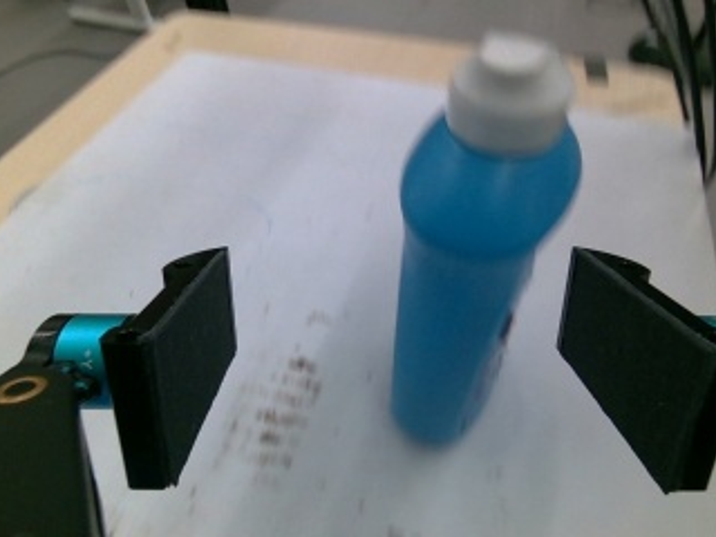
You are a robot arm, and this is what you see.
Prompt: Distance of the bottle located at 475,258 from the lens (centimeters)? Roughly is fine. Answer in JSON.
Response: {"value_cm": 14}

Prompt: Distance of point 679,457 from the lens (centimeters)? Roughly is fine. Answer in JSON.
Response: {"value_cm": 7}

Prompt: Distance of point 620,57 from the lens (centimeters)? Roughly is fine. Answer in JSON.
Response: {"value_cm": 171}

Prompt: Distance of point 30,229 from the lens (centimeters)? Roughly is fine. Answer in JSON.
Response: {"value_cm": 36}

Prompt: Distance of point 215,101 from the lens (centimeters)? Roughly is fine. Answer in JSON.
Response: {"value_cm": 46}

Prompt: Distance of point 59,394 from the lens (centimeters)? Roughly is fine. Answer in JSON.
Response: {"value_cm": 6}

